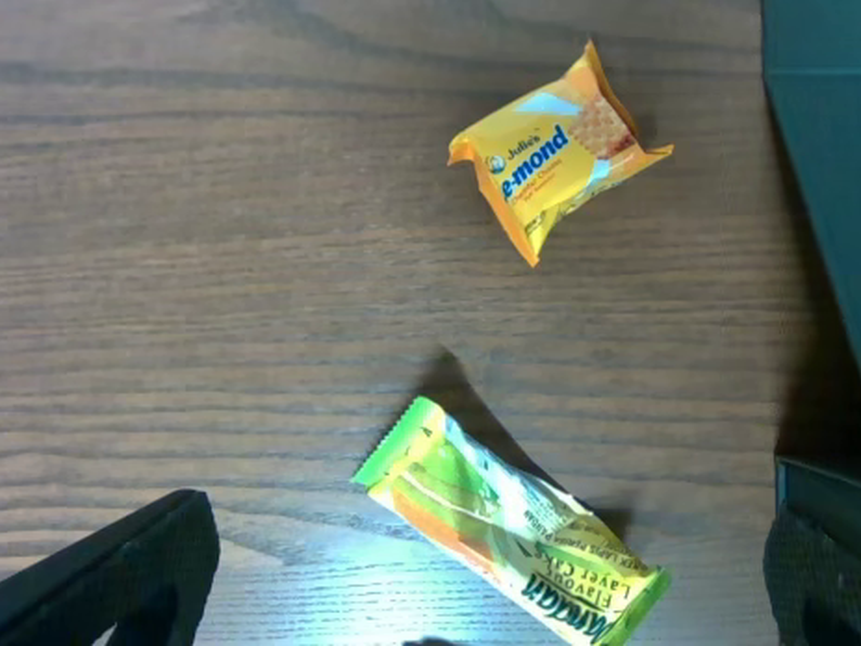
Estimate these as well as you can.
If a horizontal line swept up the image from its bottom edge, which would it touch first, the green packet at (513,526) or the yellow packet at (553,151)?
the green packet

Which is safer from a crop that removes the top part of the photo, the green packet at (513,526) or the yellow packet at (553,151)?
the green packet

